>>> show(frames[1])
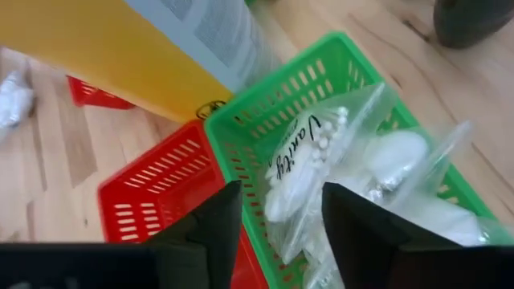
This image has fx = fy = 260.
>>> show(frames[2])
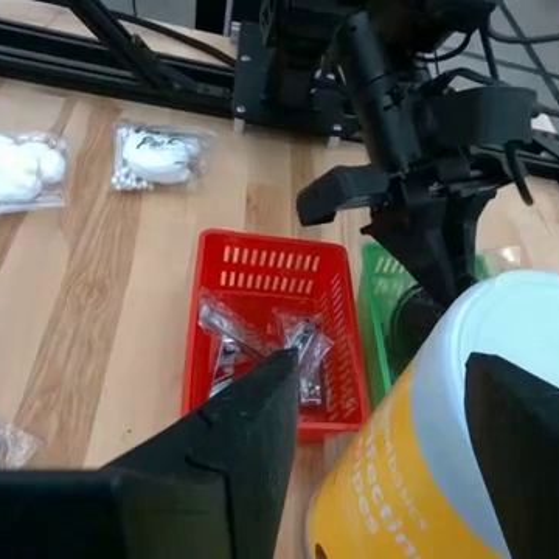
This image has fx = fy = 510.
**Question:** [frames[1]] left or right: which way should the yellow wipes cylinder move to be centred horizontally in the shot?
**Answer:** right

